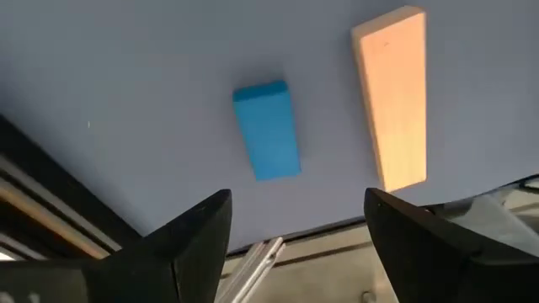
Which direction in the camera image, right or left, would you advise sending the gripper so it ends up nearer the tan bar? right
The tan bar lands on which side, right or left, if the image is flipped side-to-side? left
